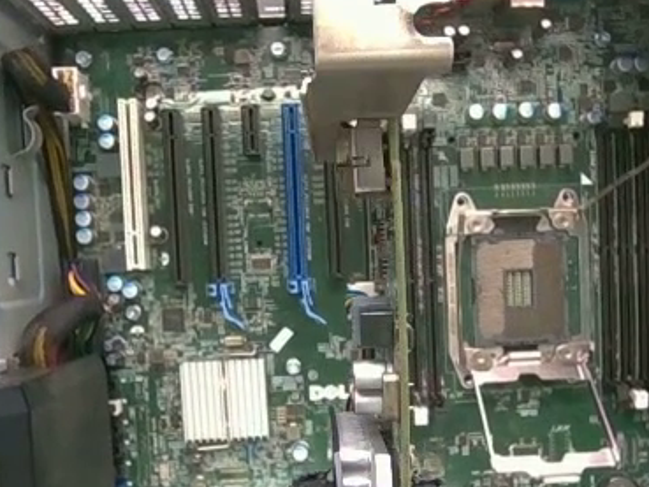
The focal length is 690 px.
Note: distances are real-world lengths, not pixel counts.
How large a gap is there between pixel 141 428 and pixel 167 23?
209mm

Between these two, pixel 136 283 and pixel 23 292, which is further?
pixel 136 283

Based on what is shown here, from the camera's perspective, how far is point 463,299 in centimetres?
36.3

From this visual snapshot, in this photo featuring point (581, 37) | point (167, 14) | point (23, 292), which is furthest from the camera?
point (581, 37)

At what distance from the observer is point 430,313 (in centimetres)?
36.2

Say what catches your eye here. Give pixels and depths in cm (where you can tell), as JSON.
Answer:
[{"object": "motherboard", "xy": [206, 305], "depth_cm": 36.0}, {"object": "silver end bracket", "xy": [364, 39]}, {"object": "CPU socket", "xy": [525, 278], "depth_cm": 36.4}, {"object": "gpu", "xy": [364, 482]}]

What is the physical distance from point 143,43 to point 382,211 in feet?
0.495

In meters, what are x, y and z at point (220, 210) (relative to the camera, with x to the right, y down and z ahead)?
(-0.054, -0.017, 0.361)

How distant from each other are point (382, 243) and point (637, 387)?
0.154 meters

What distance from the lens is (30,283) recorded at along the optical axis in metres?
0.321

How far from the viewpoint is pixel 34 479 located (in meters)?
0.243

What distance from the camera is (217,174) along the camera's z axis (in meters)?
0.362

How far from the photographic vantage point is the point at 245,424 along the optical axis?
0.353 meters

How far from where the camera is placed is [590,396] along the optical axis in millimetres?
364

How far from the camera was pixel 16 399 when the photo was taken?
242 millimetres

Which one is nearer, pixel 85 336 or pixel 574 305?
pixel 85 336

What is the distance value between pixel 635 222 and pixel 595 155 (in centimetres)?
4.1

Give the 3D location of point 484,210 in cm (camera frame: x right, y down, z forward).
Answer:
(8.4, -1.7, 36.4)
